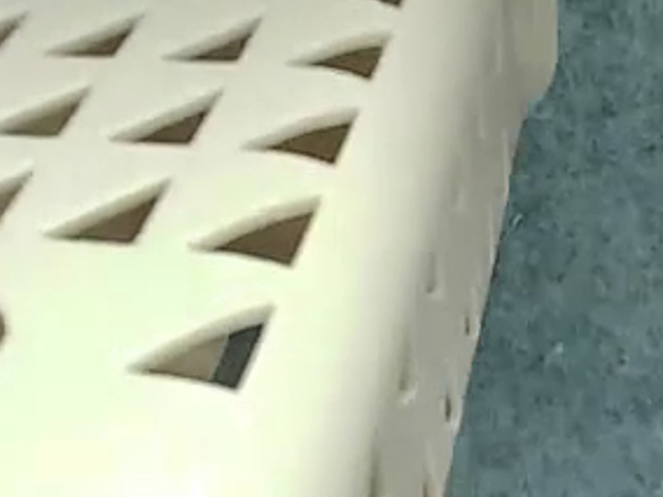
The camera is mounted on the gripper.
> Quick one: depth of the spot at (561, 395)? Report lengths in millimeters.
I'd say 235 millimeters.
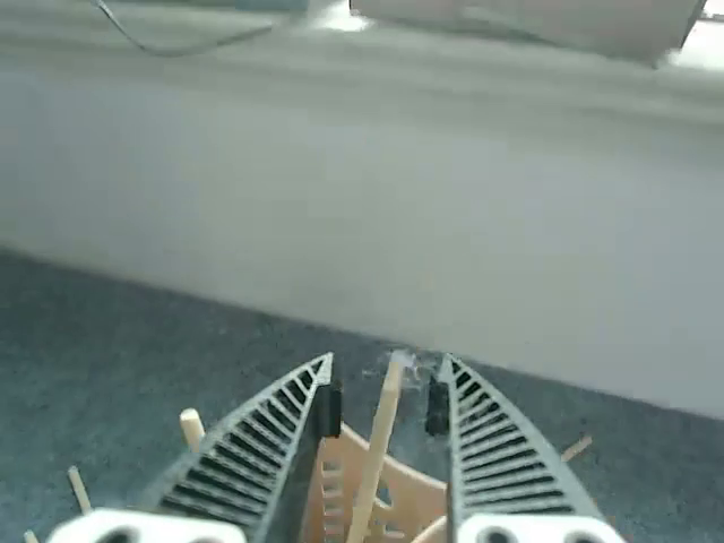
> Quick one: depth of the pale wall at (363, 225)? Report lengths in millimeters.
I'd say 404 millimeters.
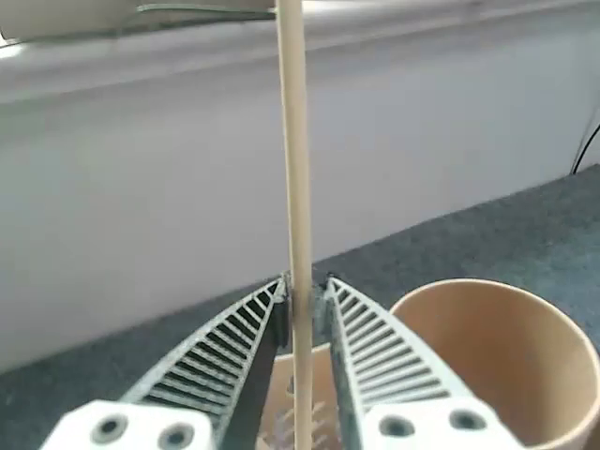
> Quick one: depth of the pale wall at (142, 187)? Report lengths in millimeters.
I'd say 359 millimeters.
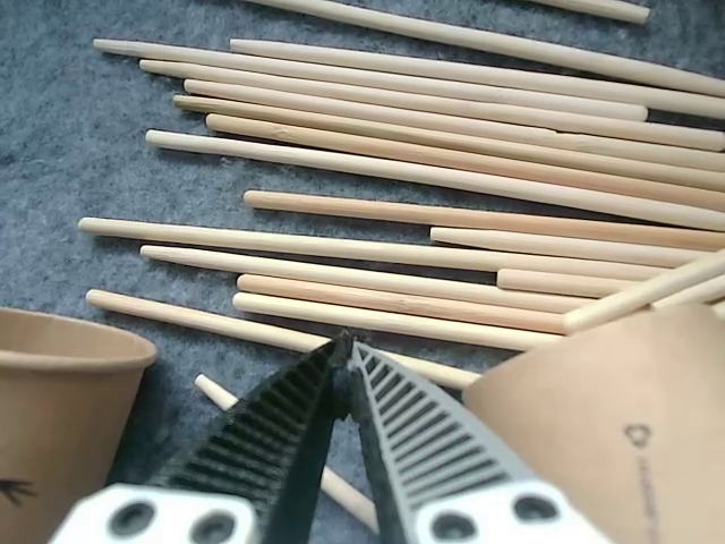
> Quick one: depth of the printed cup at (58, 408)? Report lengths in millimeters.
I'd say 115 millimeters.
